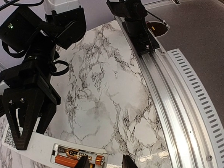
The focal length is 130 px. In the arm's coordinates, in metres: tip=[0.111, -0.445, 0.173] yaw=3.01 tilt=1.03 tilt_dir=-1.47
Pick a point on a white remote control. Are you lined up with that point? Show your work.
White remote control: at (37, 146)
Spot straight below the gripper: (136, 163)
Gap right in the image ≈ -0.088 m
Gap up in the image ≈ 0.014 m
Image right, in the arm's axes = (cos(yaw), sin(yaw)) = (cos(3.01), sin(3.01)) = (-0.991, 0.131)
Image up, in the arm's axes = (-sin(yaw), cos(yaw)) = (-0.131, -0.991)
Move = gap right · image right + gap up · image up = -0.088 · (-0.991, 0.131) + 0.014 · (-0.131, -0.991) = (0.085, -0.025) m
New position = tip + move = (0.111, -0.445) + (0.085, -0.025) = (0.196, -0.470) m
Length of the move = √(0.085² + (-0.025)²) = 0.089 m
Lined up (within 0.02 m)? 0.089 ≥ 0.02, so no
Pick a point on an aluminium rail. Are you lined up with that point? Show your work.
Aluminium rail: at (163, 76)
Spot straight below the gripper: (136, 163)
Gap right in the image ≈ 0.091 m
Gap up in the image ≈ 0.182 m
Image right, in the arm's axes = (cos(yaw), sin(yaw)) = (cos(3.01), sin(3.01)) = (-0.991, 0.131)
Image up, in the arm's axes = (-sin(yaw), cos(yaw)) = (-0.131, -0.991)
Move = gap right · image right + gap up · image up = 0.091 · (-0.991, 0.131) + 0.182 · (-0.131, -0.991) = (-0.114, -0.168) m
New position = tip + move = (0.111, -0.445) + (-0.114, -0.168) = (-0.003, -0.613) m
Length of the move = √((-0.114)² + (-0.168)²) = 0.203 m
Lined up (within 0.02 m)? 0.203 ≥ 0.02, so no
